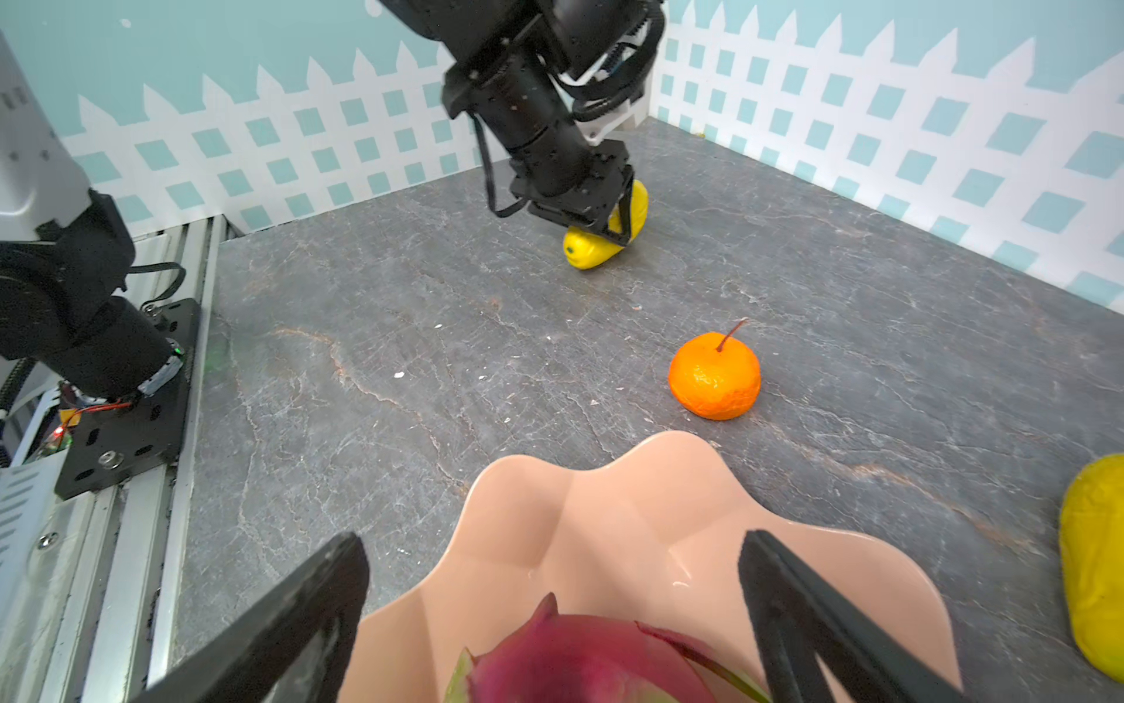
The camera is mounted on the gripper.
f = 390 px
> Distance, the shallow glossy peach-pink scalloped bowl at (622, 535) to the small orange at (716, 367)?
[A] 126 mm [B] 57 mm
[A]
> How wide does the small orange measure?
[A] 29 mm [B] 61 mm [C] 14 mm [D] 6 mm
[B]
> Out of the shallow glossy peach-pink scalloped bowl and the small orange, which one is the farther away?
[A] the shallow glossy peach-pink scalloped bowl [B] the small orange
[B]
